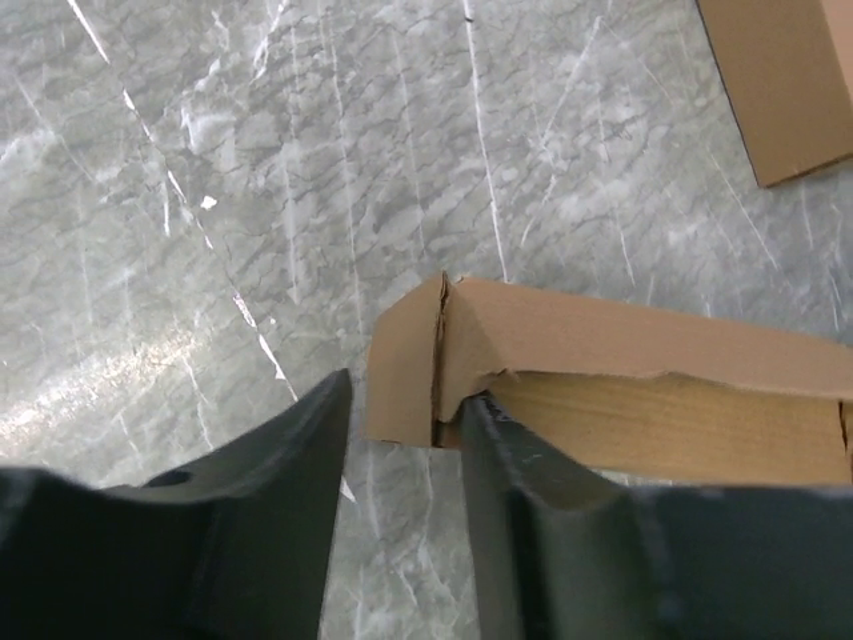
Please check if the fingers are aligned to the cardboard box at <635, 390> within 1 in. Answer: no
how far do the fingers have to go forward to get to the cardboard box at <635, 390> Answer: About 0.5 in, forward only.
